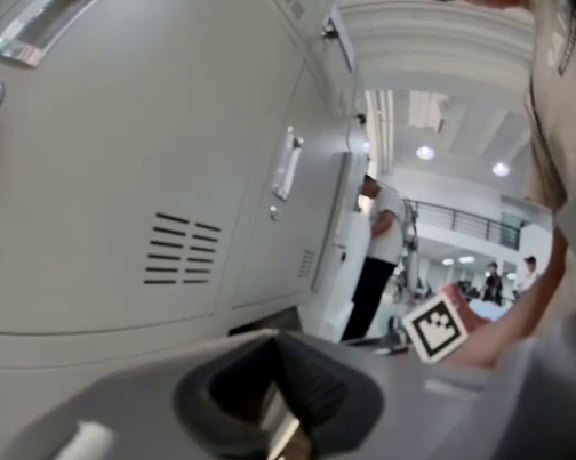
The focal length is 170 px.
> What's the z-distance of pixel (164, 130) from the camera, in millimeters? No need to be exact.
103 mm
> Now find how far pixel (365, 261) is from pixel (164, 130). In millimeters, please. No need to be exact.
1510 mm
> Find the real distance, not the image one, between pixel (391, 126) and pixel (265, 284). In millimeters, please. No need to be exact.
5510 mm
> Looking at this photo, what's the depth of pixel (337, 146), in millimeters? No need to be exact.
427 mm
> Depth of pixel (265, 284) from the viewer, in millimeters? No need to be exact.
258 mm
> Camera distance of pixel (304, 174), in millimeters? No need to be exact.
302 mm
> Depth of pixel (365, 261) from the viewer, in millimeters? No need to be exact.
1376 mm
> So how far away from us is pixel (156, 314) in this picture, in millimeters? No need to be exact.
115 mm
